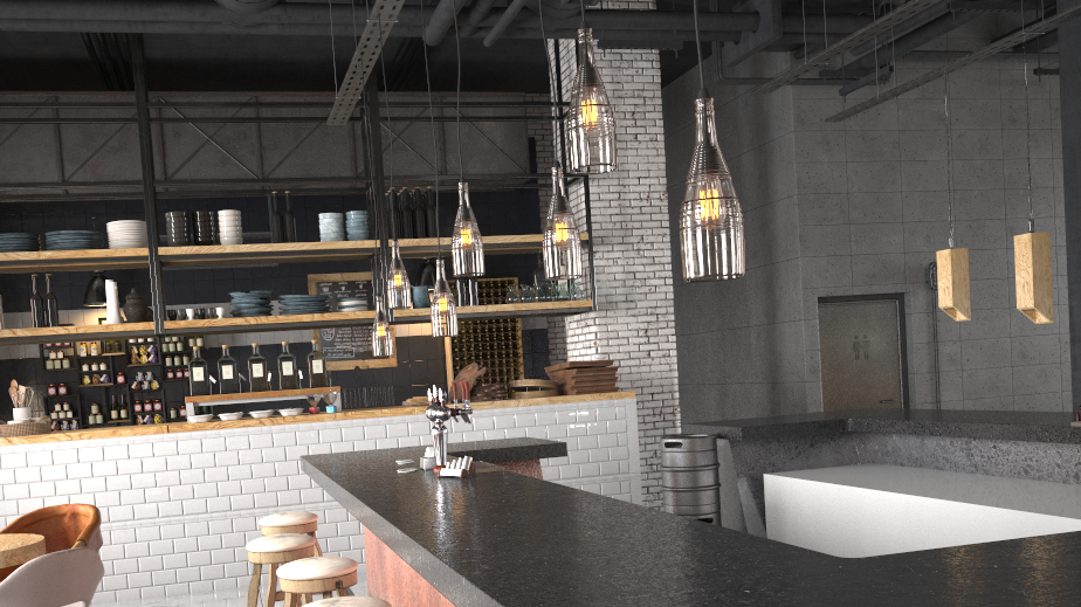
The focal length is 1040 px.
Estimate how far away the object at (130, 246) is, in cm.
864.6
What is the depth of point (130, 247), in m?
8.630
